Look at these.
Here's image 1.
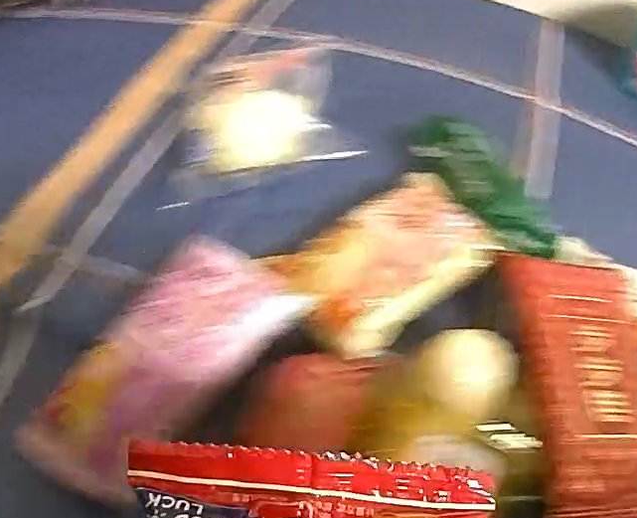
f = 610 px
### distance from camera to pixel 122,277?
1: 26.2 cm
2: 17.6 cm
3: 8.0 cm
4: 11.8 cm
1

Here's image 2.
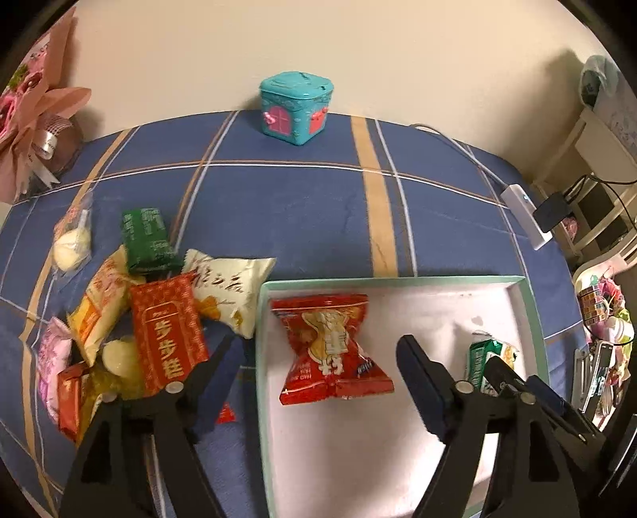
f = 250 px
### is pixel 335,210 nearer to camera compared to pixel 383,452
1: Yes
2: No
2

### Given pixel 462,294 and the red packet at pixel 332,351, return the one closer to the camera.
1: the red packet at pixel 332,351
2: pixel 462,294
1

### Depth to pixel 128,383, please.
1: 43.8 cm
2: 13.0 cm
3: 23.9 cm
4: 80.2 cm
2

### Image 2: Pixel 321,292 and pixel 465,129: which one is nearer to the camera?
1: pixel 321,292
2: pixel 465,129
1

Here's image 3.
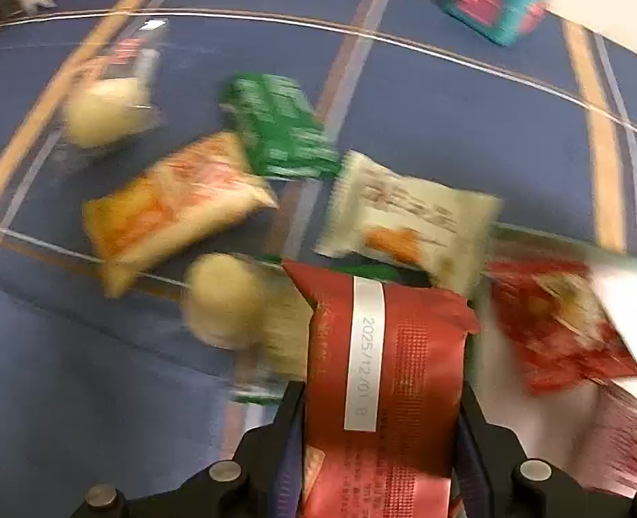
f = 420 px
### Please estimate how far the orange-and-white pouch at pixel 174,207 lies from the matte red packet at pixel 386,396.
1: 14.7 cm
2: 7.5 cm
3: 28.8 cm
1

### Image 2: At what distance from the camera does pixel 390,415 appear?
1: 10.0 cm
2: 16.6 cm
2

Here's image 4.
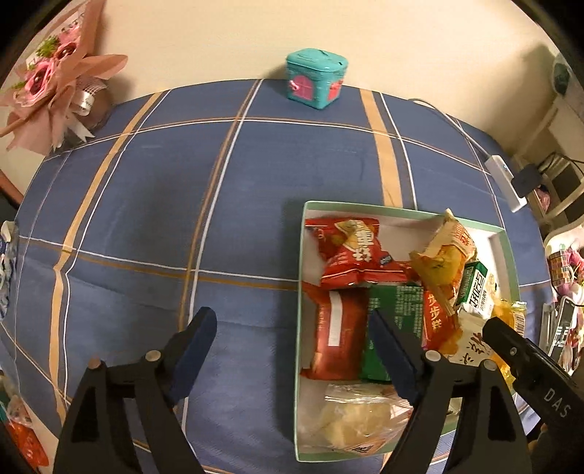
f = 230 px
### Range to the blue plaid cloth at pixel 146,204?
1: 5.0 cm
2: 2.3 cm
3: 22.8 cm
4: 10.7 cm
3

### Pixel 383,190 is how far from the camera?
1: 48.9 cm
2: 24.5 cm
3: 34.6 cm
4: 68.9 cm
2

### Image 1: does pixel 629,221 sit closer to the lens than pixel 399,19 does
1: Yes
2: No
1

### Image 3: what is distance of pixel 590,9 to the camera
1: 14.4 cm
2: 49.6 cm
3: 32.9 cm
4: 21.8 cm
3

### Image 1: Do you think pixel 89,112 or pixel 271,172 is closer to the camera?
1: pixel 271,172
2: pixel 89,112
1

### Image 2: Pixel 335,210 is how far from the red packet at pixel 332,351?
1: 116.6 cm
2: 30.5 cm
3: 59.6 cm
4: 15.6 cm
4

